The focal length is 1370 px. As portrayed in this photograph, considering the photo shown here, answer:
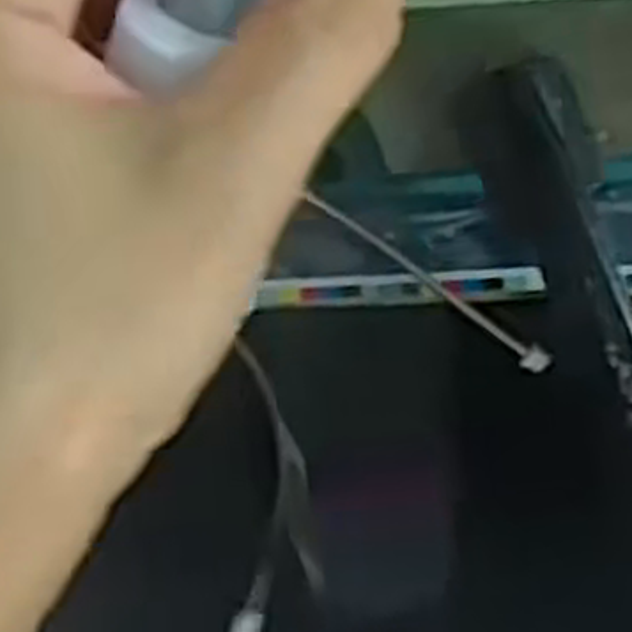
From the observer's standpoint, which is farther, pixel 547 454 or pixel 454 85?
pixel 547 454

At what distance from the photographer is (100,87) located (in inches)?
7.94

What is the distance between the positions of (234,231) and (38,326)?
3.2 centimetres

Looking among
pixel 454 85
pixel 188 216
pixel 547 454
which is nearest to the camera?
pixel 188 216

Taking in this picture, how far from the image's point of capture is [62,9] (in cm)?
20.0

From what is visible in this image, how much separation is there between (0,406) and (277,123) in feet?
0.187

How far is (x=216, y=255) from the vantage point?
7.82 inches

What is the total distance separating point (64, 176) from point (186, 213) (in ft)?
0.060

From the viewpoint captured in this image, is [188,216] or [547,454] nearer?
[188,216]

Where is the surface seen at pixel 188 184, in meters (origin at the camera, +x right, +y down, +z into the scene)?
(-0.018, -0.019, 0.193)

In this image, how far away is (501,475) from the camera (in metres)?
0.511

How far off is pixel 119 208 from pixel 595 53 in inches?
5.60

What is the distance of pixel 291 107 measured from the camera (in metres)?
0.202

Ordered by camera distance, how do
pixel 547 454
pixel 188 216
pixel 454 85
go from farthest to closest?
pixel 547 454 → pixel 454 85 → pixel 188 216

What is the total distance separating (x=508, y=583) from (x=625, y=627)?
42 millimetres

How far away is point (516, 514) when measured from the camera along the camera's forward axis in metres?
0.509

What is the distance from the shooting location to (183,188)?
19.3cm

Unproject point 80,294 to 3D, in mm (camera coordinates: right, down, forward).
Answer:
(-33, -3, 188)

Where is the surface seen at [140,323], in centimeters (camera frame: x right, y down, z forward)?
(-2.5, 0.1, 19.5)

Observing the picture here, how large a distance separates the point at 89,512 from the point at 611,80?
0.507 ft

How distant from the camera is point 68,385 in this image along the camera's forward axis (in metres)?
0.192

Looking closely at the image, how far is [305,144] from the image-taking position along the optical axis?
20.4cm
